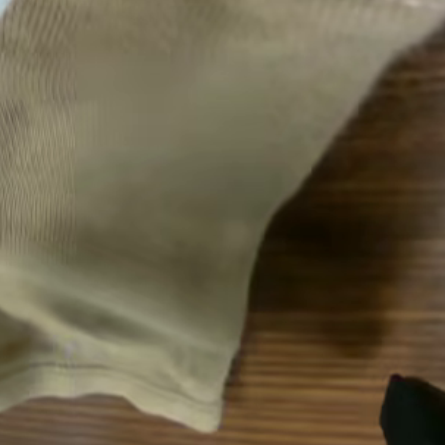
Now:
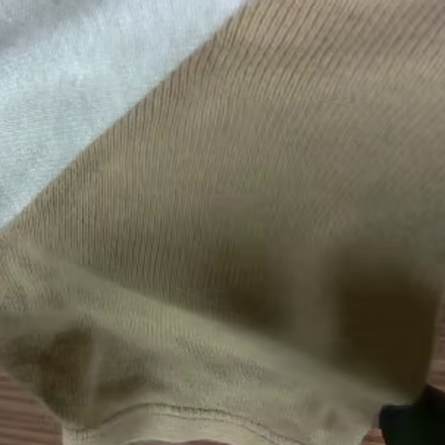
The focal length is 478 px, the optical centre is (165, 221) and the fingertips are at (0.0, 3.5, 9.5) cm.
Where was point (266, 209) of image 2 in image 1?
[82, 185]
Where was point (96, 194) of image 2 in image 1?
out of view
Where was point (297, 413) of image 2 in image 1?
[167, 365]
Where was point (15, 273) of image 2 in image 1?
out of view
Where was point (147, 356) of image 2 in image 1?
[28, 321]
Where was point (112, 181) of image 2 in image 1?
out of view
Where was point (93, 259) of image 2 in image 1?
out of view
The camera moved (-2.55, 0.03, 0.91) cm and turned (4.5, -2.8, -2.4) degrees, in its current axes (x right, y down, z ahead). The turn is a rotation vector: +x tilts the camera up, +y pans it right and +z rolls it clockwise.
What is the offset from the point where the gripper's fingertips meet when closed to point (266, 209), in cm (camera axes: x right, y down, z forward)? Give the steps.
In image 1: (82, 185)
Lens distortion: small
With the camera's turn undone = (82, 185) rotated by (-4.5, 2.8, 2.4) degrees = (107, 220)
Parallax in x = 107 - 266 = -159 px
Pixels from centre = 107 - 165 = -58 px
Depth = (focal length · move right - pixels from centre · move ahead) / parallax = (478 · (-2.55) - (-58) · 0.91) / (-159) = (-1218.9 - (-52.78)) / (-159) = -1166.12 / (-159) = 7.3 cm
Right of the camera = (x - centre x) · depth / focal length = (266 - 165) · 7.3 / 478 = 1.5 cm
Down from the camera = (y - centre y) · depth / focal length = (209 - 221) · 7.3 / 478 = -0.2 cm
Offset = (right, down, depth) - fingertips = (1.5, -0.2, 7.3) - (0.0, 3.5, 9.5) = (1.5, -3.7, -2.2) cm
Is that point where the fingertips would close? no
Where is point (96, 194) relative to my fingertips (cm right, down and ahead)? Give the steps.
In image 1: out of view, so can't triangulate
Estimated depth ≈ 8.2 cm
Right of the camera = (x - centre x) · depth / focal length = (96 - 165) · 8.2 / 478 = -1.2 cm
Down from the camera = (y - centre y) · depth / focal length = (194 - 221) · 8.2 / 478 = -0.5 cm
Offset = (right, down, depth) - fingertips = (-1.2, -0.5, 8.2) - (0.0, 3.5, 9.5) = (-1.2, -4.0, -1.3) cm
Is that point where the fingertips would close? no
